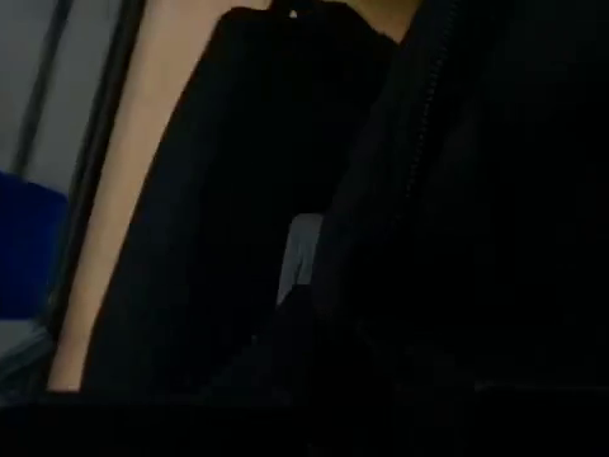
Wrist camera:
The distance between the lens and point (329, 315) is 89 mm.
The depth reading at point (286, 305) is 90 mm.
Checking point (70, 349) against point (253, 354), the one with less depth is point (253, 354).
